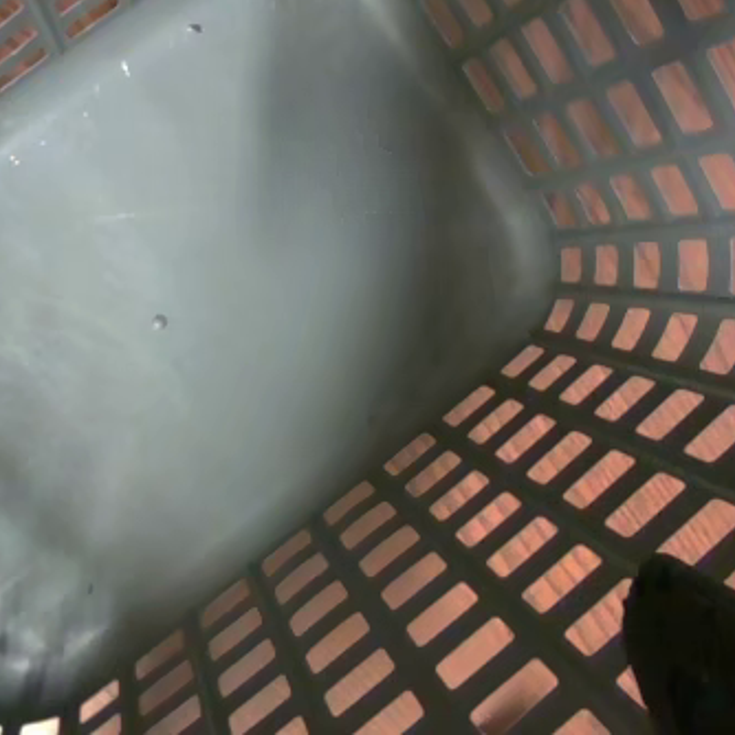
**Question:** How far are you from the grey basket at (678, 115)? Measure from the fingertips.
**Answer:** I estimate 9.7 in.

